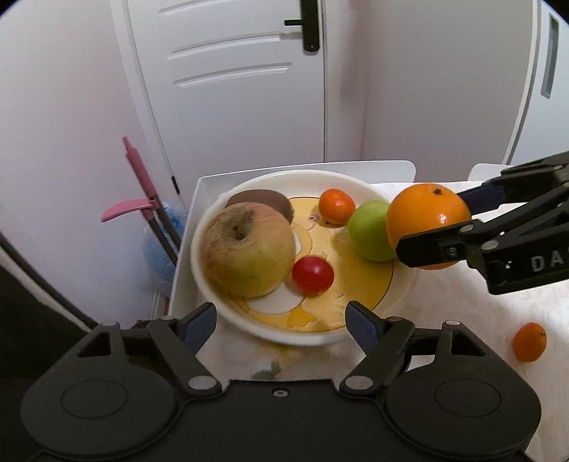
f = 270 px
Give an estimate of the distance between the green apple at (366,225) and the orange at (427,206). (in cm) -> The orange at (427,206) lies at a distance from the green apple at (366,225) of about 7.6 cm.
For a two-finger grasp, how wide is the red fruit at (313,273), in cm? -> The width across the red fruit at (313,273) works out to 3.0 cm.
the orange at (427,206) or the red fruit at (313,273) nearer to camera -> Between the orange at (427,206) and the red fruit at (313,273), the one closer to the camera is the orange.
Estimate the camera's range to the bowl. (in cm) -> From where the picture was taken, the bowl is about 29.8 cm away.
